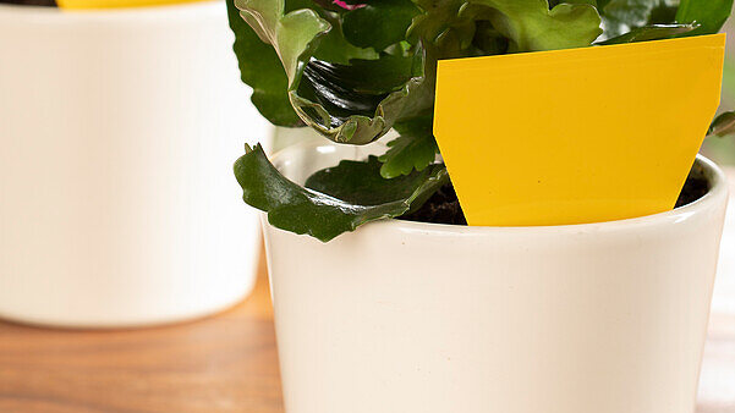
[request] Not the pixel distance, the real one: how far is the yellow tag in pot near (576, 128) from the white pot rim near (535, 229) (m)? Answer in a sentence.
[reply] It's about 0.032 m.
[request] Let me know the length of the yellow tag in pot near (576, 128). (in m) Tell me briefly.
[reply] Estimated 0.081 m.
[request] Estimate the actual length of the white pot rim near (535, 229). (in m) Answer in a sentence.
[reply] I'd put the white pot rim near (535, 229) at 0.136 m.
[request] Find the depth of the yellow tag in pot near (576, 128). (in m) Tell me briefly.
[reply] Depth: 0.628 m.
